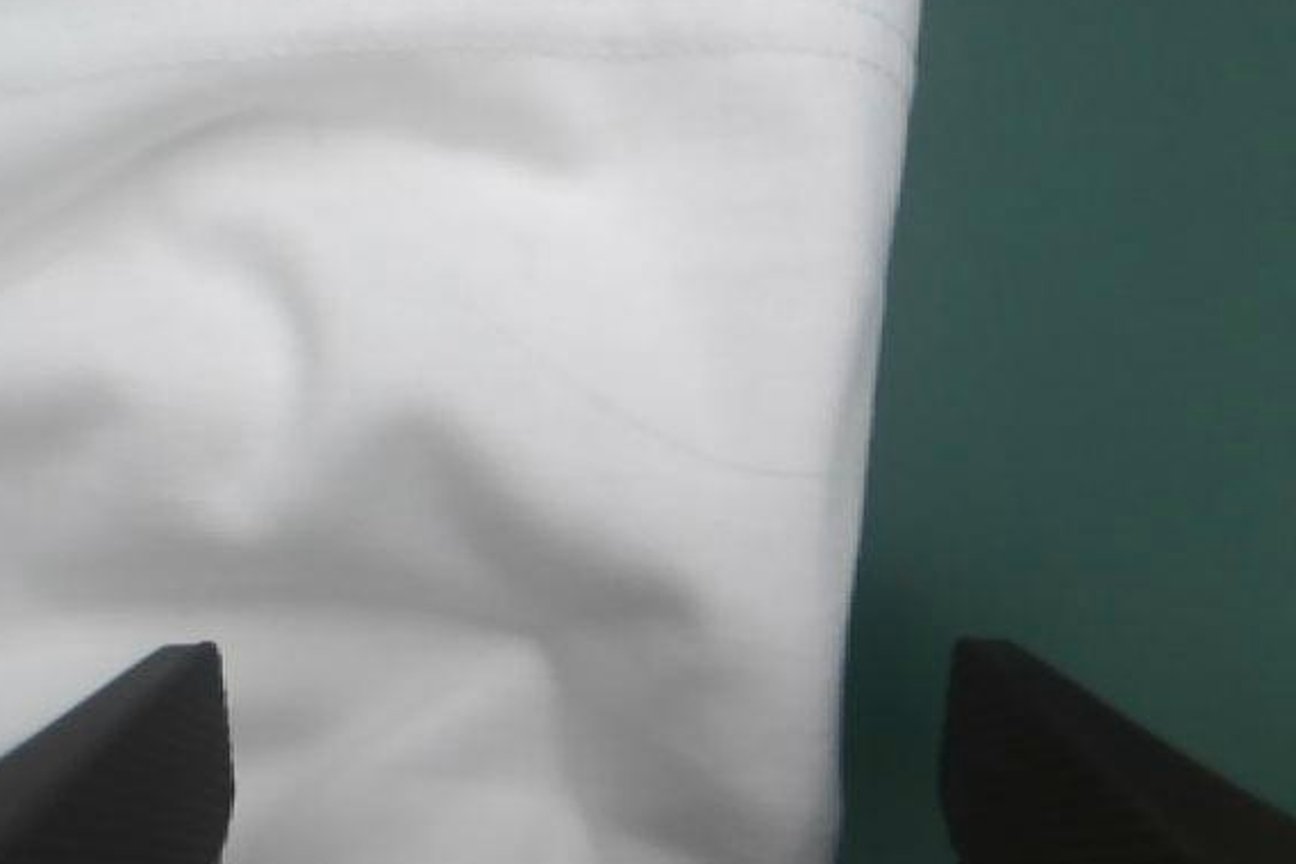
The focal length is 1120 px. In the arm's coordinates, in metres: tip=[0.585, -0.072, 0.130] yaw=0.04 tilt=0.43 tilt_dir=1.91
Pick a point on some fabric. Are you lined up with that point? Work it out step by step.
Fabric: at (364, 310)
Spot straight below the gripper: (612, 660)
Offset right in the picture ≈ -0.039 m
Offset up in the picture ≈ 0.051 m
Picture right, in the arm's axes = (cos(yaw), sin(yaw)) = (cos(0.04), sin(0.04)) = (0.999, 0.040)
Picture up, in the arm's axes = (-sin(yaw), cos(yaw)) = (-0.040, 0.999)
Move = offset right * picture right + offset up * picture up = -0.039 * (0.999, 0.040) + 0.051 * (-0.040, 0.999) = (-0.041, 0.049) m
New position = tip + move = (0.585, -0.072) + (-0.041, 0.049) = (0.544, -0.023) m
Length of the move = sqrt((-0.041)^2 + 0.049^2) = 0.064 m
Lined up (within 0.02 m)? 0.064 >= 0.02, so no
